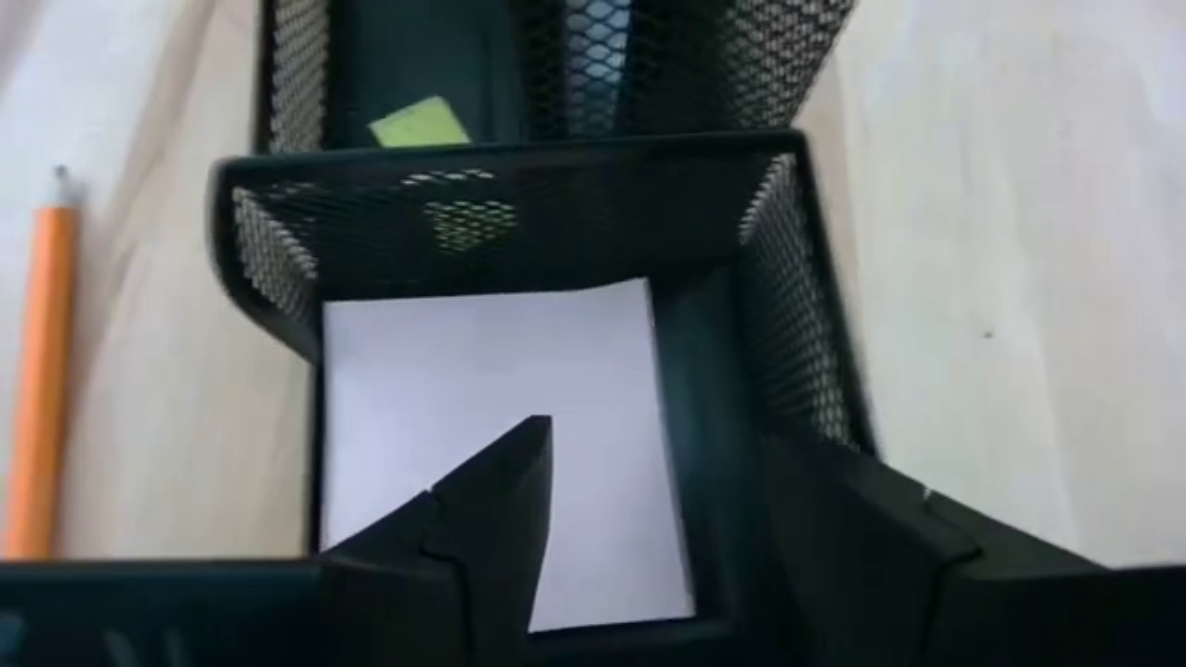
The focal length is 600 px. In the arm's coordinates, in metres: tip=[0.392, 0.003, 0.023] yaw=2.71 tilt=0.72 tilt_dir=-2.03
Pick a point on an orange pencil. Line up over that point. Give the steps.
Orange pencil: at (34, 473)
Spot straight below the gripper: (640, 463)
Gap right in the image ≈ -0.130 m
Gap up in the image ≈ -0.004 m
Image right, in the arm's axes = (cos(yaw), sin(yaw)) = (cos(2.71), sin(2.71)) = (-0.908, 0.418)
Image up, in the arm's axes = (-sin(yaw), cos(yaw)) = (-0.418, -0.908)
Move = gap right × image right + gap up × image up = -0.130 × (-0.908, 0.418) + (-0.004) × (-0.418, -0.908) = (0.120, -0.051) m
New position = tip + move = (0.392, 0.003) + (0.120, -0.051) = (0.512, -0.048) m
Length of the move = √(0.120² + (-0.051)²) = 0.130 m
Lined up to begin with (within 0.02 m)? 0.130 ≥ 0.02, so no
